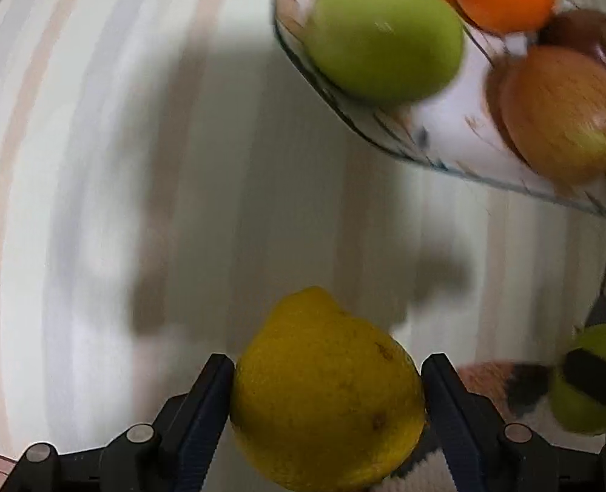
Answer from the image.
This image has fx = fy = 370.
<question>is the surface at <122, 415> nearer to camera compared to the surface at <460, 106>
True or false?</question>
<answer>true</answer>
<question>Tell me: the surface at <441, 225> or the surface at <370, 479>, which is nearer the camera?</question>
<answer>the surface at <370, 479></answer>
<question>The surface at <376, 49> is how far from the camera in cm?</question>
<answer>roughly 10.9 cm</answer>
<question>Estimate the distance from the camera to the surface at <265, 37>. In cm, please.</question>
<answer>roughly 15.5 cm</answer>
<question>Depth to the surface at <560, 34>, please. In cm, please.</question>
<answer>roughly 14.2 cm</answer>
